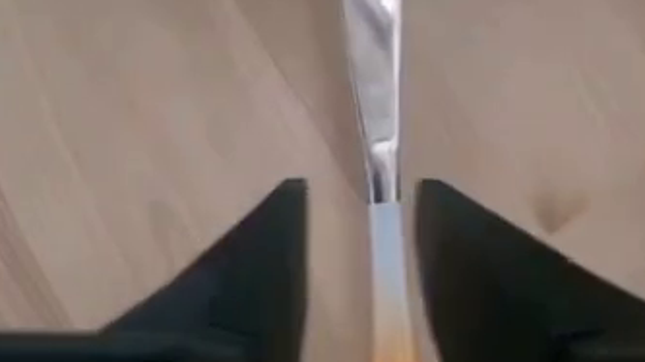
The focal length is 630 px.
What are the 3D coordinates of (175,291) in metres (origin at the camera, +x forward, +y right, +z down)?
(0.069, -0.016, 0.012)

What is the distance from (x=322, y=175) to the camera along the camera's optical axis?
20.6 cm

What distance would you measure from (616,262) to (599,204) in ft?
0.064

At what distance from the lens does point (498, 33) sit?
22.3 cm

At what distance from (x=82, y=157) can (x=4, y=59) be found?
0.043 m

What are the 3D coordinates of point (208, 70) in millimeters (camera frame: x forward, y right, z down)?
(206, -38, -37)

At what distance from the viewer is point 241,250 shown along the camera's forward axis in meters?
0.079

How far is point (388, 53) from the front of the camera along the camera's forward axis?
0.210 metres

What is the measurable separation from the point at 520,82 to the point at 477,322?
0.158 meters

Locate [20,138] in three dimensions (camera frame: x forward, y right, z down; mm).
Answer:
(194, -96, -14)

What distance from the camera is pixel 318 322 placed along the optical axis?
199 millimetres

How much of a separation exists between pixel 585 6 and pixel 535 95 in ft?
0.139

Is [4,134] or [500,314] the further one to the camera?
[4,134]

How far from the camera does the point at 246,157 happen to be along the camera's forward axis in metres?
0.204

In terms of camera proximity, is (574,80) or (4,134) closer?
(4,134)

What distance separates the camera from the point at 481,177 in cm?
21.4

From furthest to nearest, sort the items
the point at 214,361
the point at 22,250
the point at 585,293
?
the point at 22,250
the point at 585,293
the point at 214,361

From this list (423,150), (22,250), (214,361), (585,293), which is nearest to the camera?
(214,361)

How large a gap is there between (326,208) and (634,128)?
11.4 centimetres

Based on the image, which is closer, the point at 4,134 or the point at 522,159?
the point at 4,134

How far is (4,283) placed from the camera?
0.188 metres

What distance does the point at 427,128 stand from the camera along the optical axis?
8.41 inches

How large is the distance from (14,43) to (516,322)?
0.188 metres
